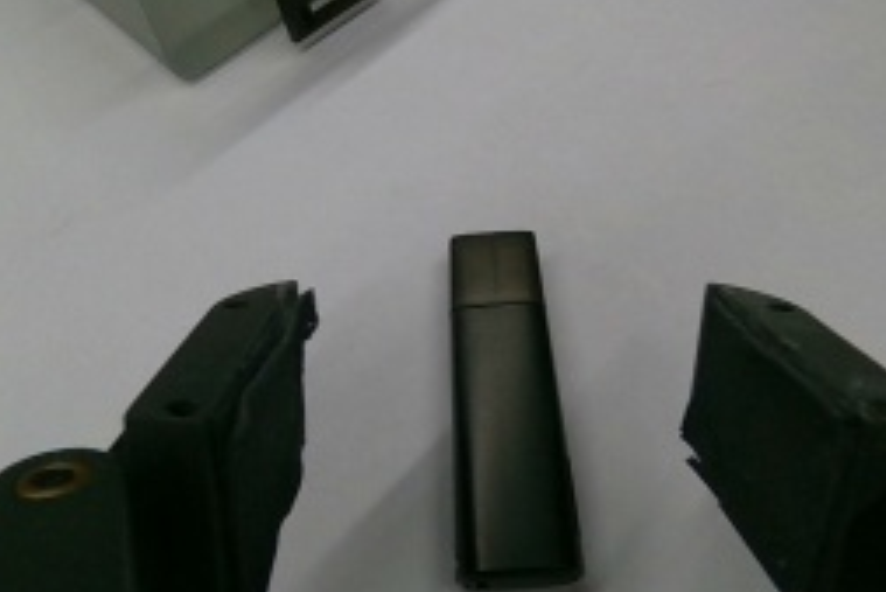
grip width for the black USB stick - 1.7 centimeters
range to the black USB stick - 12.0 centimeters
